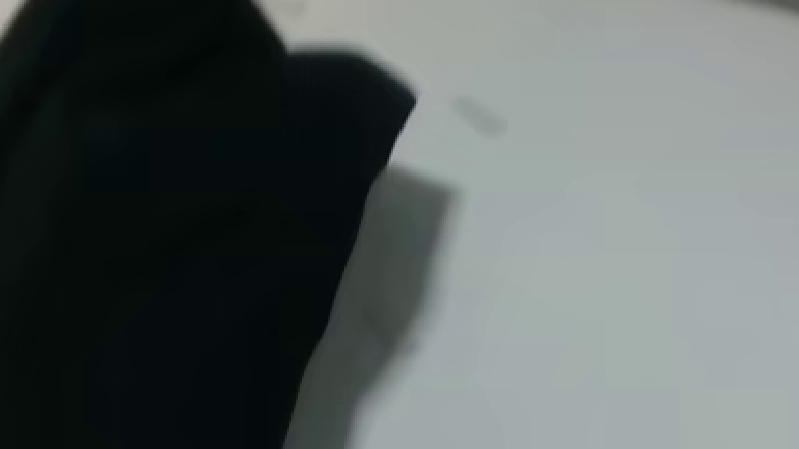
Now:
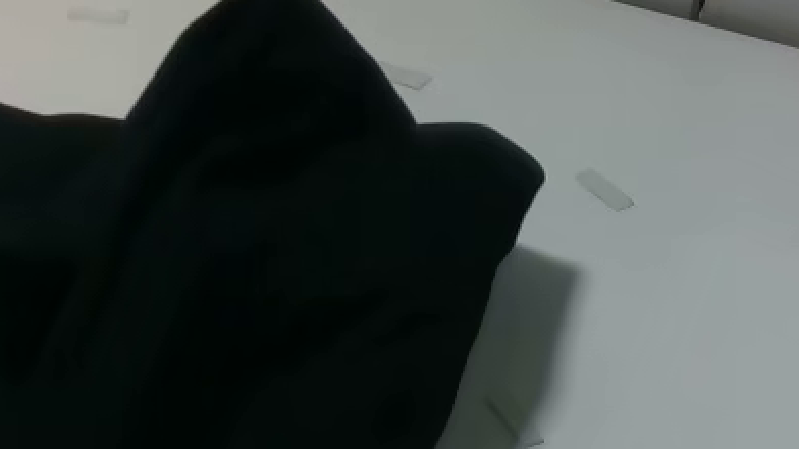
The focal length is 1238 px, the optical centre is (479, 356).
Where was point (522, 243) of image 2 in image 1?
[396, 163]
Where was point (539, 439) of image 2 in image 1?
[414, 348]
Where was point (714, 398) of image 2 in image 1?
[578, 309]
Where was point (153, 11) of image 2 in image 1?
out of view
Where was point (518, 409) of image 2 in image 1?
[394, 320]
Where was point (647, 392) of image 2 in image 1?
[516, 304]
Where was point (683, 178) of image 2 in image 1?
[553, 103]
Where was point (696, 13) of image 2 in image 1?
out of view
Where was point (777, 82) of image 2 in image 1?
[643, 12]
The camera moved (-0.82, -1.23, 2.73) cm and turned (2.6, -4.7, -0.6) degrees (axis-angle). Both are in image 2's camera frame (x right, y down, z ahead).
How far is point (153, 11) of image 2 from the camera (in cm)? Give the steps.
Same point in image 1: out of view, so can't triangulate
Depth: about 66.6 cm
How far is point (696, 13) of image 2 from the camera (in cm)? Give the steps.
Same point in image 1: out of view, so can't triangulate
Depth: about 70.3 cm
